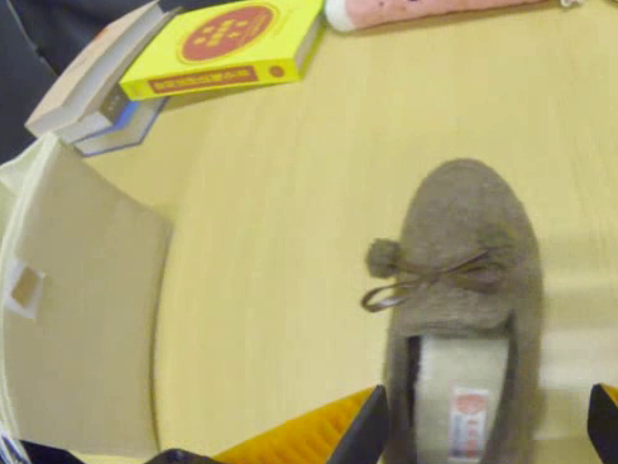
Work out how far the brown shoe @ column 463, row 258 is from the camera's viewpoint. 18.1 centimeters
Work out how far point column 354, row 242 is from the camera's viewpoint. 30.0 centimeters
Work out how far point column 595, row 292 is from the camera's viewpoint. 20.2 centimeters
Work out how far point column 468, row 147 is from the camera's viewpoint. 30.2 centimeters
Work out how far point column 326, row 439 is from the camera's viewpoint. 11.4 centimeters
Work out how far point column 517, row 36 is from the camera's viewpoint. 35.4 centimeters
